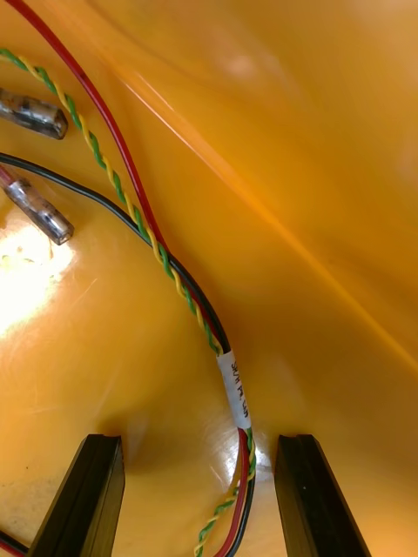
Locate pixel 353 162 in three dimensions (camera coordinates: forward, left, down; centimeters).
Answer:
(7.9, -3.5, -2.7)

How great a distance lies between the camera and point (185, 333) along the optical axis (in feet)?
0.30

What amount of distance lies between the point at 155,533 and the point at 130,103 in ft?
0.42

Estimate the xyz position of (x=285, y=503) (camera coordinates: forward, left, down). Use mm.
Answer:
(91, -22, 60)

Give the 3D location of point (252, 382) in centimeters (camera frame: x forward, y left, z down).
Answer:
(9.5, -1.4, 2.9)

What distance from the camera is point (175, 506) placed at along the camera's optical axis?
4.30 inches

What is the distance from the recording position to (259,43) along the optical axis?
0.239 feet

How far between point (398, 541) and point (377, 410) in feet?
0.17

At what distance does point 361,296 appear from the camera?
0.288 feet

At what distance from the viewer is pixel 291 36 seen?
0.238 feet

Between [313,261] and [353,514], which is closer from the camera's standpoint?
[313,261]

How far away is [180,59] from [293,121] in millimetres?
28

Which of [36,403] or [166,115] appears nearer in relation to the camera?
[166,115]

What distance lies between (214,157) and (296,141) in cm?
1.9

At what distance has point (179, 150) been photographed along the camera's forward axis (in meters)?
0.08

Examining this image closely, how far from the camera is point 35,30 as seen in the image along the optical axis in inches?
2.82

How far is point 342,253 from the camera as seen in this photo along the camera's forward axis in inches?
3.35

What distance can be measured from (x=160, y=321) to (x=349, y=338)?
50 mm

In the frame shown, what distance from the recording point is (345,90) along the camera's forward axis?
0.247 feet

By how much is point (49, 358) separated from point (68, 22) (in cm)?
8.0
